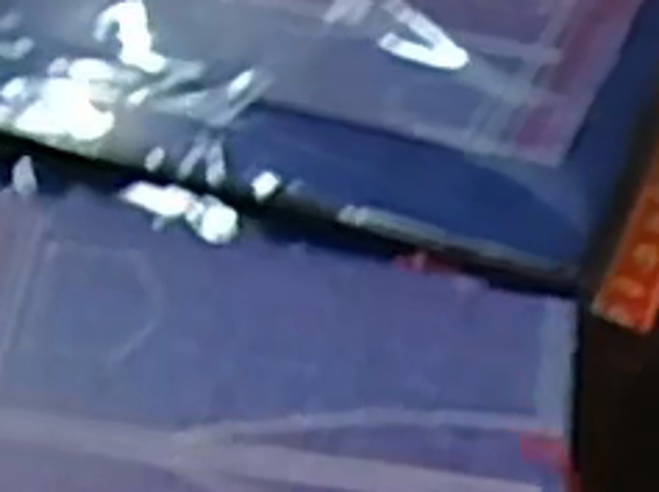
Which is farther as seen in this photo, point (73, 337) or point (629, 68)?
point (629, 68)

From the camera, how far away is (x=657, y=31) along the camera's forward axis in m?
0.89

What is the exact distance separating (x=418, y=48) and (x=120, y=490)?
368mm

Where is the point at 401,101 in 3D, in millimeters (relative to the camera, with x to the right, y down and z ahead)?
(39, -78, 839)

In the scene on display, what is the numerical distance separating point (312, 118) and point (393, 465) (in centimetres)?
24.7

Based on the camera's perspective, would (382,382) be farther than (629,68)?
No

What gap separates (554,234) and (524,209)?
24mm

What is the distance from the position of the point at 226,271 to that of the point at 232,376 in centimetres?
5.8

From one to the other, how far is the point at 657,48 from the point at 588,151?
12.1 cm

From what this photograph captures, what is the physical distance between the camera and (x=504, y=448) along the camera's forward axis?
64.4cm

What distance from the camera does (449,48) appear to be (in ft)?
2.89

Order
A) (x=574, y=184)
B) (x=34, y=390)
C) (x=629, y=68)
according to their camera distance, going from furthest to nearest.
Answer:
1. (x=629, y=68)
2. (x=574, y=184)
3. (x=34, y=390)

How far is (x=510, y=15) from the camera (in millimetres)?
907

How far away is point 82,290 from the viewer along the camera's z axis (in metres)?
0.68

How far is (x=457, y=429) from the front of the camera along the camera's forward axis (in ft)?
2.13

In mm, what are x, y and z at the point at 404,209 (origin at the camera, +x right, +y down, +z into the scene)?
(36, -18, 755)

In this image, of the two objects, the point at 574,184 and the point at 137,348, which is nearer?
the point at 137,348

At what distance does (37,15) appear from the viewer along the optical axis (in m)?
0.92

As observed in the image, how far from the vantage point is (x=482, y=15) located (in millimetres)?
906

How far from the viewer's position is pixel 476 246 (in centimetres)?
73.8

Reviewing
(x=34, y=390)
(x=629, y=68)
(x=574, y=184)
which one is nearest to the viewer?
(x=34, y=390)

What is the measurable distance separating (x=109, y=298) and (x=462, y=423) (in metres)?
0.16

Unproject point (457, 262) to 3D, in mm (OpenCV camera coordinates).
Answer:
(59, 8, 717)
